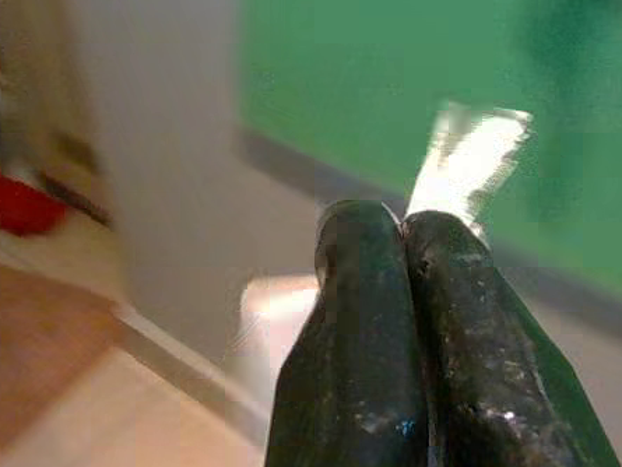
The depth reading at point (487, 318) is 63mm.
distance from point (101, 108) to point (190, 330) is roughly 361mm
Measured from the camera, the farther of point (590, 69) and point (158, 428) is point (158, 428).
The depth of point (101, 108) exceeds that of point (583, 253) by 382mm.
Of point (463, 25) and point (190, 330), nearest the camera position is point (463, 25).
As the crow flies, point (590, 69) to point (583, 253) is 146mm.
